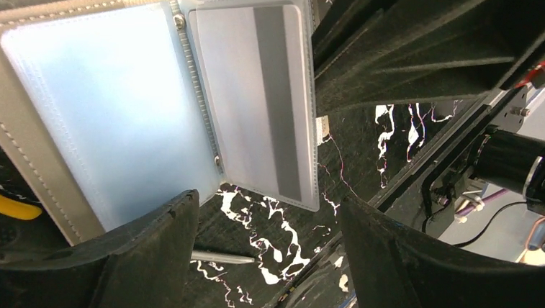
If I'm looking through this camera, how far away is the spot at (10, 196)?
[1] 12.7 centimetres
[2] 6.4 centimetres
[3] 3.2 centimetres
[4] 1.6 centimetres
1
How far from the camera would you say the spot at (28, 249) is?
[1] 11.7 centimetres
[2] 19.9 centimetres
1
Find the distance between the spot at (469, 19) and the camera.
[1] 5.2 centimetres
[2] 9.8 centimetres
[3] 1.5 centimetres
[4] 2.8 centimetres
2
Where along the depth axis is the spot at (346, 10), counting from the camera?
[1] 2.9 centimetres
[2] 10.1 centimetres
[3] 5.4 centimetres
2
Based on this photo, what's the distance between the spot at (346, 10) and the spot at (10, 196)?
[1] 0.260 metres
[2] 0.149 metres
2
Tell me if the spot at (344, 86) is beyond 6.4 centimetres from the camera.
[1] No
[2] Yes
2
